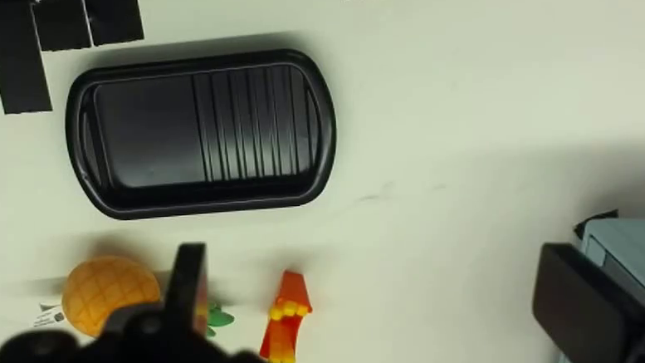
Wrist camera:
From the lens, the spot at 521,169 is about 625 millimetres away.
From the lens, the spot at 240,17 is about 558 millimetres away.
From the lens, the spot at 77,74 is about 570 millimetres away.
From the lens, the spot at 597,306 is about 139 millimetres away.
